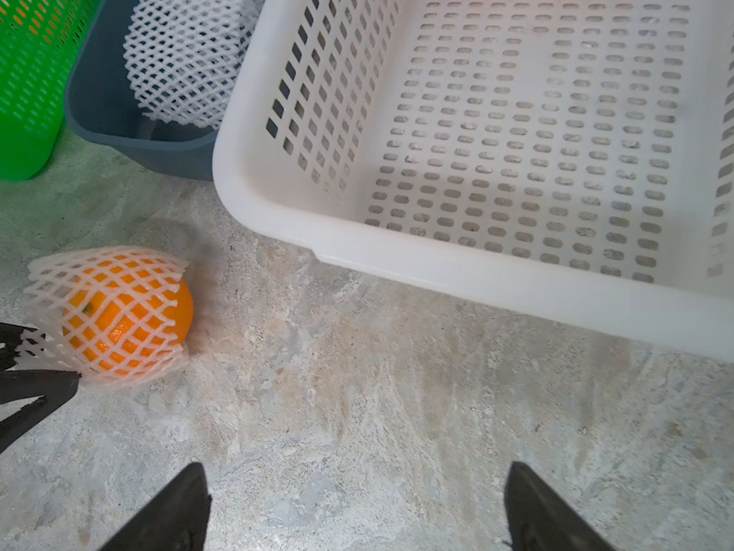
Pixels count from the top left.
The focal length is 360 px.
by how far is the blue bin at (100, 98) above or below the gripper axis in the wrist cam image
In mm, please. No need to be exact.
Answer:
It's 78 mm up.
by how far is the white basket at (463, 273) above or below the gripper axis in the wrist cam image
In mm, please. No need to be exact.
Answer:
It's 32 mm up.
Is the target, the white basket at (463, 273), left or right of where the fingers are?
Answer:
The white basket at (463, 273)? right.
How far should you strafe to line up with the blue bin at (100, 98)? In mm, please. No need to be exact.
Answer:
Roughly 196 mm to the left for the blue bin at (100, 98).
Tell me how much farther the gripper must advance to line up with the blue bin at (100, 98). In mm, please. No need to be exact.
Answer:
Approximately 238 mm.
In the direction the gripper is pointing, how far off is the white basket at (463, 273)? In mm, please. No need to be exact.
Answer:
That'd be 49 mm.
